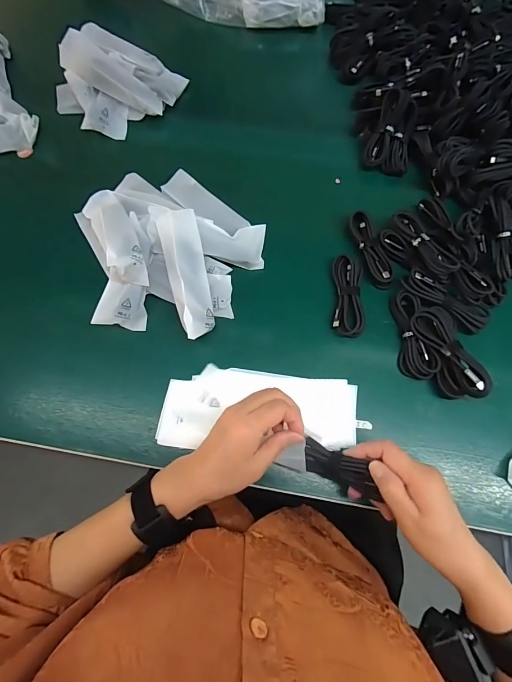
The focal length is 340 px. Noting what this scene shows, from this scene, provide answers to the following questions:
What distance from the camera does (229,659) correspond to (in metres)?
0.197

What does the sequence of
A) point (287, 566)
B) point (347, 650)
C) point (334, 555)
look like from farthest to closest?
point (334, 555)
point (287, 566)
point (347, 650)

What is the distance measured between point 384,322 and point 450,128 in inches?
13.12

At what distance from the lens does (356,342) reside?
0.425 m

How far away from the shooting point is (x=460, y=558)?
287 mm

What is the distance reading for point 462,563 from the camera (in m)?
0.286

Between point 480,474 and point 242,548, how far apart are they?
28.1 cm

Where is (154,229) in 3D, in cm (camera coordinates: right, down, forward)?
(-12.8, -14.0, 42.4)

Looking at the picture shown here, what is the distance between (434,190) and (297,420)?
40.1 centimetres

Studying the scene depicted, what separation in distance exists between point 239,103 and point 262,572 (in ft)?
2.686

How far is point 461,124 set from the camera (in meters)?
0.504

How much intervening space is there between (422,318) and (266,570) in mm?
329

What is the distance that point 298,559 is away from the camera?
0.931ft

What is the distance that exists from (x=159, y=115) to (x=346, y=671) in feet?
2.235

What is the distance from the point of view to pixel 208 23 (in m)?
0.623

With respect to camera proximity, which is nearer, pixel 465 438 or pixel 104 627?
pixel 104 627

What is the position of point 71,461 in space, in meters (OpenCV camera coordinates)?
(-0.865, 0.560, 1.608)

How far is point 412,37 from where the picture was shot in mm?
569

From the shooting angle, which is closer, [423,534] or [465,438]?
[423,534]

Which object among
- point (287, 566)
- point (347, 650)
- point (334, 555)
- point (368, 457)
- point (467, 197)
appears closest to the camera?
point (347, 650)

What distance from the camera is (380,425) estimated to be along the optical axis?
1.300ft

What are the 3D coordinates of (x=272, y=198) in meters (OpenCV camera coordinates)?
(0.039, -0.345, 0.818)

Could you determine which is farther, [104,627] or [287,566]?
[287,566]
